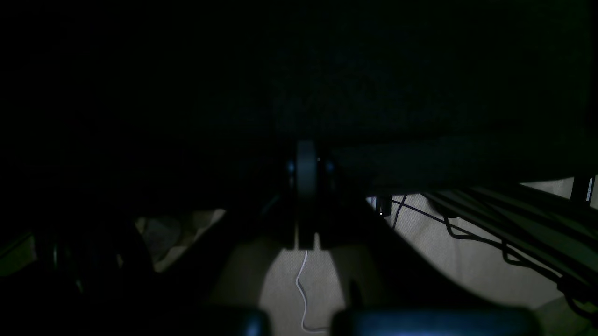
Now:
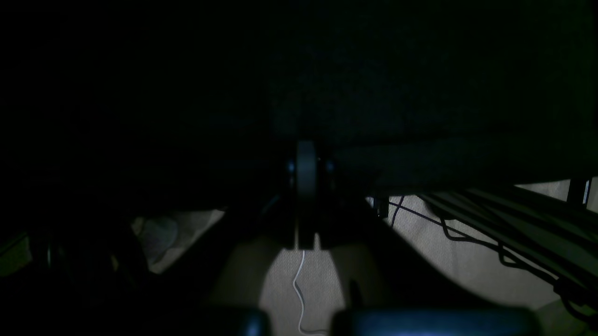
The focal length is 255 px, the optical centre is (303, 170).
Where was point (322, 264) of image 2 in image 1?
[325, 262]
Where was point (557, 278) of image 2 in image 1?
[560, 276]
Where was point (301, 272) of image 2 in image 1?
[303, 270]
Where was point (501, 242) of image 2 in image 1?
[504, 240]
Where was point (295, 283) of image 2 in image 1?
[298, 280]
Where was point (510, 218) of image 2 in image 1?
[513, 216]
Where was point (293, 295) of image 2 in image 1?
[296, 293]
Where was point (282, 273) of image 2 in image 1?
[285, 271]
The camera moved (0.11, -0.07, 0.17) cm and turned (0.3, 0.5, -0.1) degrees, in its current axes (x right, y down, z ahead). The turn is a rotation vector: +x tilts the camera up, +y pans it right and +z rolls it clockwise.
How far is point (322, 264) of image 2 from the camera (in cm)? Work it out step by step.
Same point in image 1: (325, 262)
Lens distortion: small
Corrected for the turn = (325, 262) rotated by (-0.3, -0.5, 0.1) degrees = (323, 263)
Shift in x = 323 - 322 = 1 px, too small to triangulate
Estimated depth: about 88.3 cm
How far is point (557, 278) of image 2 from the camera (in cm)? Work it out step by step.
Same point in image 1: (560, 276)
Lens distortion: small
Corrected for the turn = (560, 276) rotated by (-0.3, -0.5, 0.1) degrees = (556, 277)
Shift in x = 556 - 557 = -1 px, too small to triangulate
Estimated depth: about 25.2 cm
